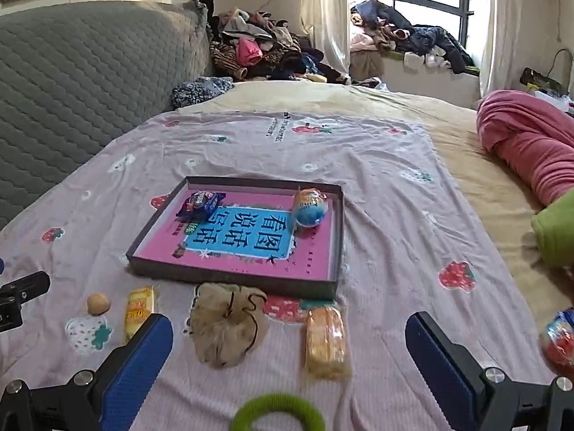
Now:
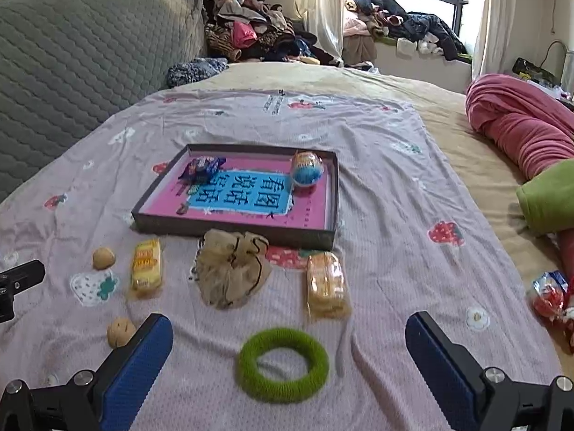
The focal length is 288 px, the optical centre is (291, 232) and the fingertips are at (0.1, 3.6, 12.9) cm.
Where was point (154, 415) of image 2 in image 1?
out of view
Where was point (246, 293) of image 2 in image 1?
[241, 353]
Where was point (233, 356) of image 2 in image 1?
[227, 420]
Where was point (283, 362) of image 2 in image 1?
[278, 428]
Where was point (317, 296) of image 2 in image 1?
[316, 359]
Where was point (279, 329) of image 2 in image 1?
[275, 393]
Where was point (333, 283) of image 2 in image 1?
[333, 345]
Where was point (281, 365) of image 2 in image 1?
out of view
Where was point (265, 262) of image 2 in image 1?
[262, 319]
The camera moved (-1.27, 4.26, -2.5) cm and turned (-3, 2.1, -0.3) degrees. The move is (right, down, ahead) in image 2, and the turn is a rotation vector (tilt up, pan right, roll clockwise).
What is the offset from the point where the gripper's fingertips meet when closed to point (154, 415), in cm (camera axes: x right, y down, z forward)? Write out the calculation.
In image 1: out of view, so can't triangulate
Depth ≈ 19.5 cm
Right of the camera ≈ -12.1 cm
Down from the camera ≈ 16.1 cm
Offset = (right, down, depth) - fingertips = (-12.1, 16.1, 19.5) - (0.1, 3.6, 12.9) = (-12.2, 12.5, 6.6) cm
If I closed now, would that point be between the fingertips? no
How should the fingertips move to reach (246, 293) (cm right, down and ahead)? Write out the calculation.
In image 1: (241, 353)
Lens distortion: too large to triangulate
Depth ≈ 29.4 cm
Right of the camera = (x - centre x) · depth / focal length = (246 - 291) · 29.4 / 288 = -4.6 cm
Down from the camera = (y - centre y) · depth / focal length = (293 - 232) · 29.4 / 288 = 6.2 cm
Offset = (right, down, depth) - fingertips = (-4.6, 6.2, 29.4) - (0.1, 3.6, 12.9) = (-4.7, 2.6, 16.5) cm
If I closed now, would that point be between the fingertips? no
